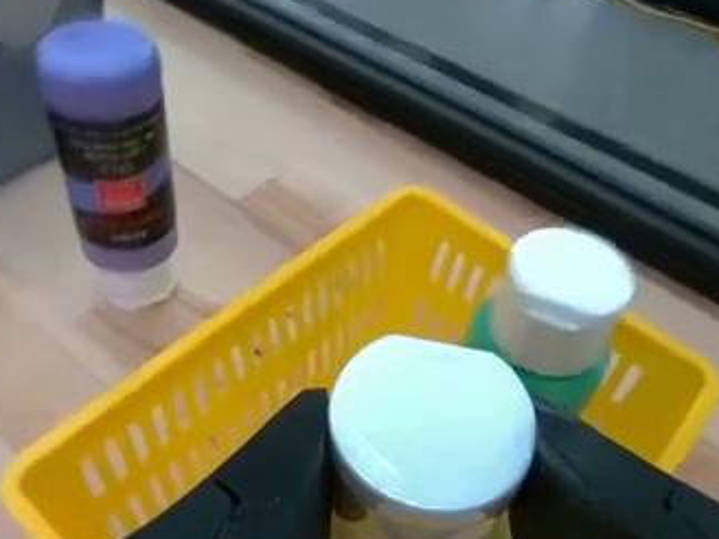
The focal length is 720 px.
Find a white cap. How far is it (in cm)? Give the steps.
Location: (564, 292)
Opposite edges: (536, 371), (586, 233)
Span in the image = sqrt((586 - 536)**2 + (371 - 233)**2) = 147 px
True span ~ 3.2 cm
Distance from the camera = focal length * true span / span in the image = 720 * 3.2 / 147 = 15.7 cm
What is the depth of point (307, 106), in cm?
36.4
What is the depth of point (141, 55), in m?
0.199
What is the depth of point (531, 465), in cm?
8.7
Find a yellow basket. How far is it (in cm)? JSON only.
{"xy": [400, 274], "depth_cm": 24.6}
